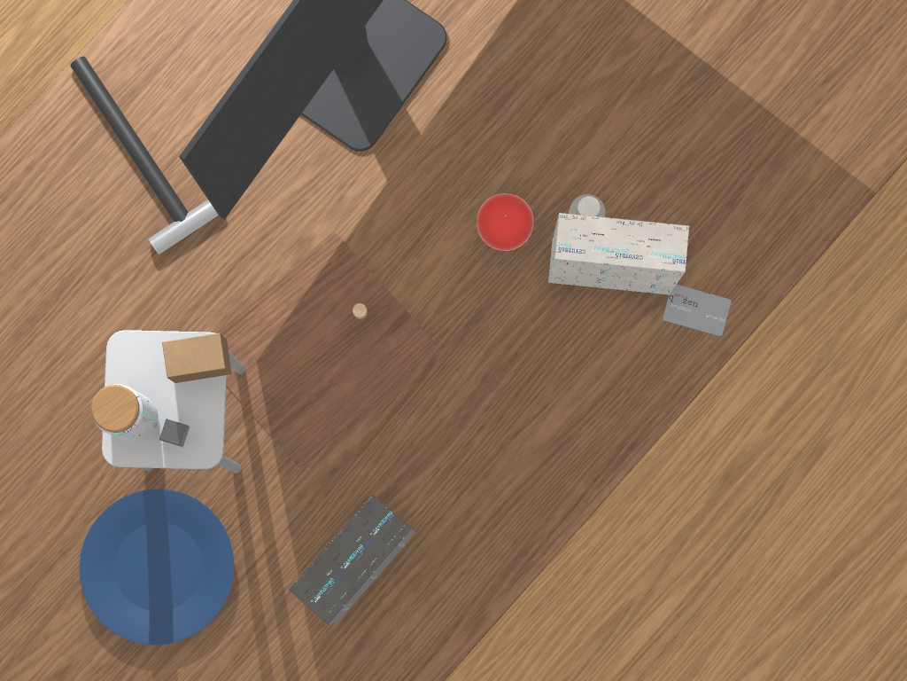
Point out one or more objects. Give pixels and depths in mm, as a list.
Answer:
- box [197, 358]: 2430 mm
- jar [124, 413]: 2346 mm

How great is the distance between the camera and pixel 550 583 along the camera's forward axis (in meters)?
3.659

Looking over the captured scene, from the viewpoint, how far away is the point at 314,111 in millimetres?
2814

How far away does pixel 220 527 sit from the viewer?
2734 mm

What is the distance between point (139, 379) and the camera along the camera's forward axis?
8.193ft

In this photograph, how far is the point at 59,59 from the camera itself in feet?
12.415

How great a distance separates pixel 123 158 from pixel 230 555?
58.2cm

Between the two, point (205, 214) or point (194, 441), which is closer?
point (194, 441)

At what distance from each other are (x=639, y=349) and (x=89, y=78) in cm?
86.1

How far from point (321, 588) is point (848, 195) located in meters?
0.928

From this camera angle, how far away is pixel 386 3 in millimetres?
2832

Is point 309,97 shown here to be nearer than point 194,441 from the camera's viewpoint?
No

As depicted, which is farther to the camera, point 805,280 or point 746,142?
point 805,280

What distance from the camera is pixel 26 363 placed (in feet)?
9.134

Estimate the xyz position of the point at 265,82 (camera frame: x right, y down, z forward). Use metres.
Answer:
(-0.226, -0.310, 2.390)

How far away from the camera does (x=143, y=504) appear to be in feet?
9.005

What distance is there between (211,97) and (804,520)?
1.465 meters

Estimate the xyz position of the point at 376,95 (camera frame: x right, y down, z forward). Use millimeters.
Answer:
(-108, -346, 2816)
